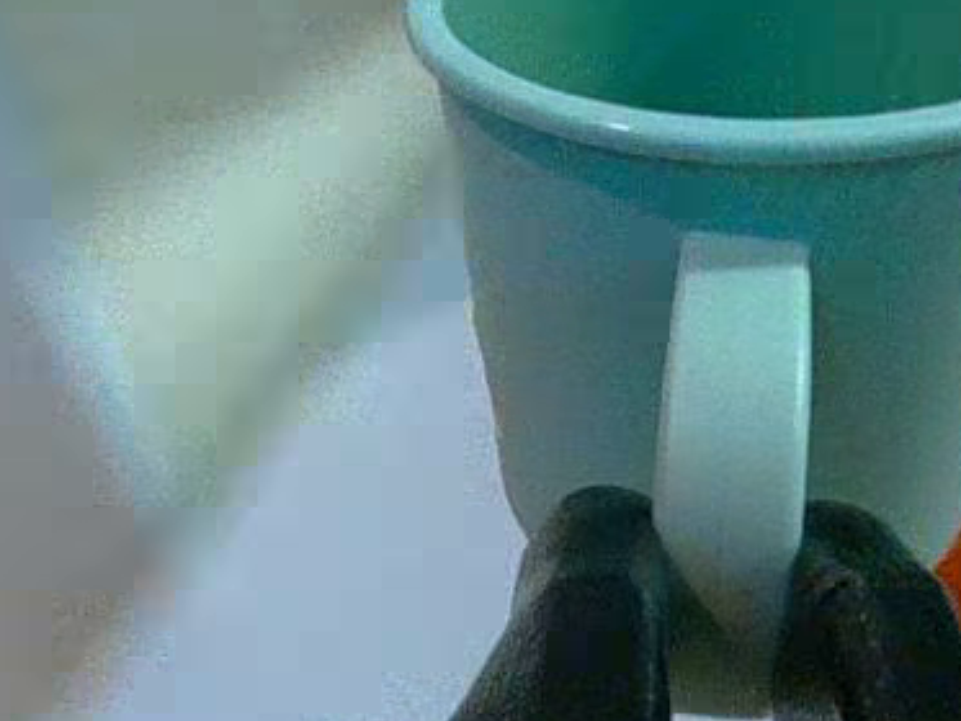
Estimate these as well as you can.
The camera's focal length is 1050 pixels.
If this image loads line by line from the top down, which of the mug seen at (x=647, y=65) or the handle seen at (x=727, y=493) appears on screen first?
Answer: the mug
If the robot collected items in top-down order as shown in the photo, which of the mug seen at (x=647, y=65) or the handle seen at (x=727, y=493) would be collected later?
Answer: the handle
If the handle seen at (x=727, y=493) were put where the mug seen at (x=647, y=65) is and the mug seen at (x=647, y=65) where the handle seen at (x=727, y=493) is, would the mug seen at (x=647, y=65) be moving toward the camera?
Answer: yes
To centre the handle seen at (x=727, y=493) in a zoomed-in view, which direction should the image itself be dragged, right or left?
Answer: left
